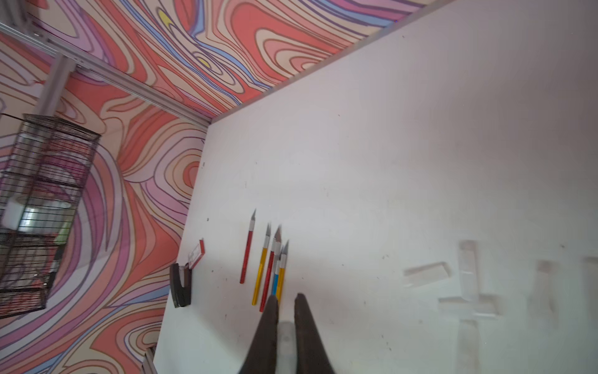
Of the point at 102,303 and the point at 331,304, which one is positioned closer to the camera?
the point at 331,304

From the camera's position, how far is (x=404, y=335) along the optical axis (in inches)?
8.52

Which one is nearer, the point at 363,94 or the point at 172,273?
the point at 363,94

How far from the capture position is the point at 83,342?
559 mm

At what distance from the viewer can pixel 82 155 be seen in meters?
0.523

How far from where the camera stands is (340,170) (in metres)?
0.320

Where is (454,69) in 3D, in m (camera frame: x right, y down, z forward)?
(0.196, -0.129, 0.247)

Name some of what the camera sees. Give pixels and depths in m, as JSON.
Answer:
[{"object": "black stapler", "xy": [181, 285], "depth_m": 0.542}, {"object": "translucent protective cap", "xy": [286, 336], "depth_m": 0.068}]

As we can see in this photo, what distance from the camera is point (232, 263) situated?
44.8cm

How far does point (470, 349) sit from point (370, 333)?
0.294 ft

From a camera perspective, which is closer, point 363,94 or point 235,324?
point 363,94

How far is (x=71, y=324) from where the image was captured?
0.542 meters

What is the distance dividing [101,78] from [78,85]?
56 mm

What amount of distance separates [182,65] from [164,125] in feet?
0.787

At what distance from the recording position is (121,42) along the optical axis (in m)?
0.504

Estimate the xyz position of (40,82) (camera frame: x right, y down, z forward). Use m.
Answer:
(-0.610, -0.238, 0.512)

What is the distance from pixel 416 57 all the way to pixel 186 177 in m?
0.717

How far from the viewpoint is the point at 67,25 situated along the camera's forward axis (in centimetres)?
48.3
